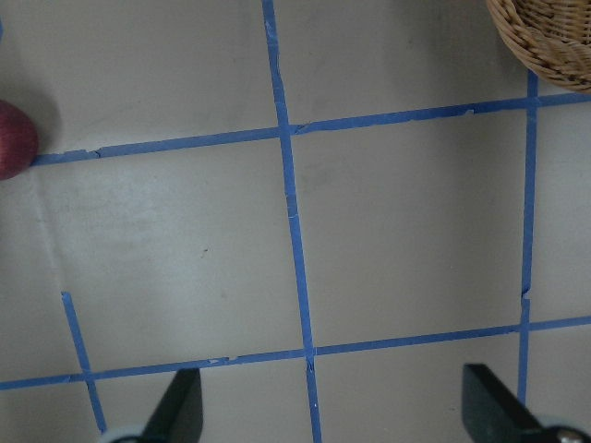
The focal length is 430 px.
- L/R offset to the red apple from the tips?
- Left 25.5 cm.
- How far ahead along the tool axis is the red apple from the TCP?
- 22.5 cm.
- Is the red apple higher or lower than the gripper's aim point in the wrist camera, and by what distance?
- Up 10.4 cm.
